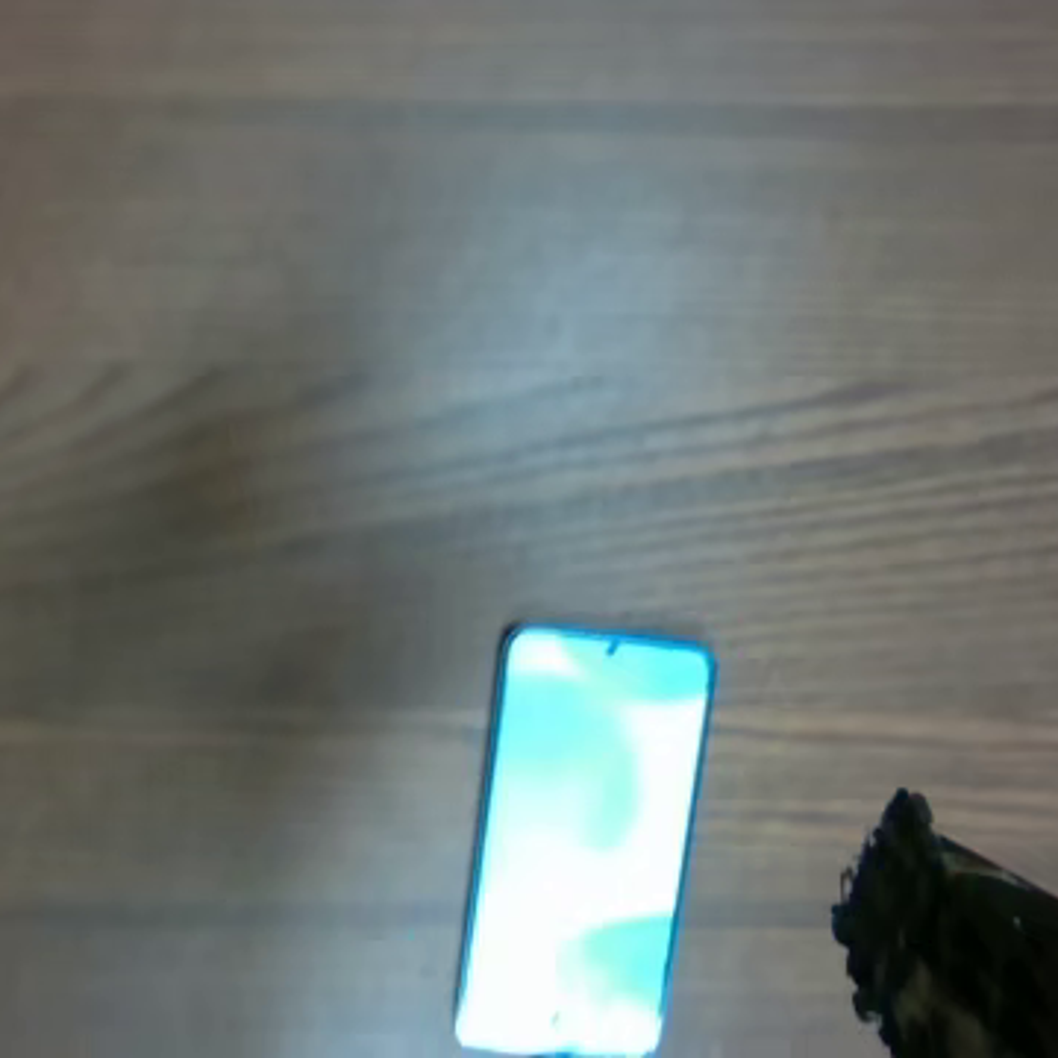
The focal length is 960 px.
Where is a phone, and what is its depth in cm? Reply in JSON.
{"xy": [601, 703], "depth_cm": 33.6}
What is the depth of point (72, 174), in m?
0.319
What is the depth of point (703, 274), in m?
0.330
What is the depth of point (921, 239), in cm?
33.1
